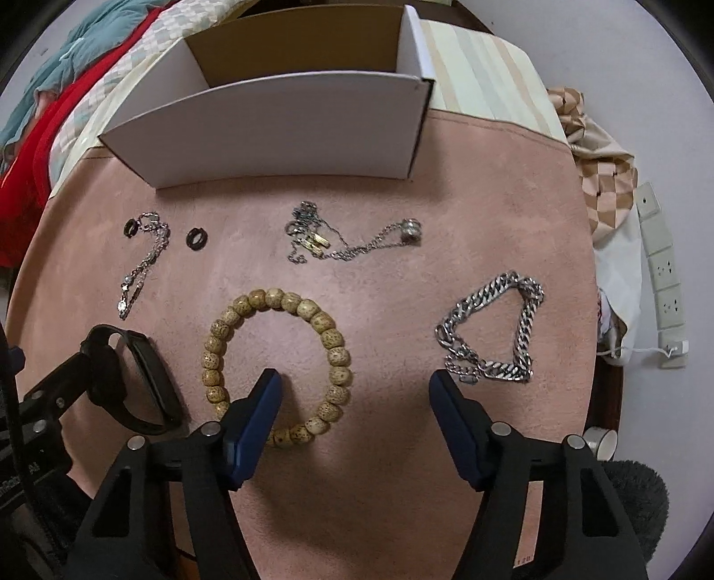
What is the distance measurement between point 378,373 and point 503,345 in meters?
0.065

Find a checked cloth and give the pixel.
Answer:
(598, 156)

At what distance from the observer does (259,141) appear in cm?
11.7

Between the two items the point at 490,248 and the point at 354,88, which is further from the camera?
the point at 490,248

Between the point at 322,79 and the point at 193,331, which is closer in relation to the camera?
the point at 322,79

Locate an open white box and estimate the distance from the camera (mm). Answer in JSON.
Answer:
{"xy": [277, 130], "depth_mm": 110}

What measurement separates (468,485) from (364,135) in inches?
7.18

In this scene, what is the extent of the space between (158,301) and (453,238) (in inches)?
6.70

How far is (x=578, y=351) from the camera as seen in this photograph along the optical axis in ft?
0.401

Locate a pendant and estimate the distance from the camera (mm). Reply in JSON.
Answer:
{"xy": [410, 231], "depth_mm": 128}

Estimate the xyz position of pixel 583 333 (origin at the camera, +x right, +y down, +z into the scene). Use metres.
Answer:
(0.139, 0.018, 0.124)

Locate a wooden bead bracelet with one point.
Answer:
[272,362]

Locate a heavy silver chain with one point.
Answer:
[496,335]

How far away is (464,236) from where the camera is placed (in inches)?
5.35

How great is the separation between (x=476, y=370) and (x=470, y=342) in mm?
14

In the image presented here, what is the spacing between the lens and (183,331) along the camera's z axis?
128 millimetres

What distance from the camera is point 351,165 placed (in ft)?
0.449

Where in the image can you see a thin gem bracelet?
(143, 263)

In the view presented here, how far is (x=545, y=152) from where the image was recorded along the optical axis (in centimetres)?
15.0

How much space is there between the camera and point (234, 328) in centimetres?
12.8

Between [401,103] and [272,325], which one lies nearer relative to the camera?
[401,103]

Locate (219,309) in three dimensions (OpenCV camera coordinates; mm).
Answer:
(-70, 3, 130)

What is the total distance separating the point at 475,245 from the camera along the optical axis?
0.135 metres
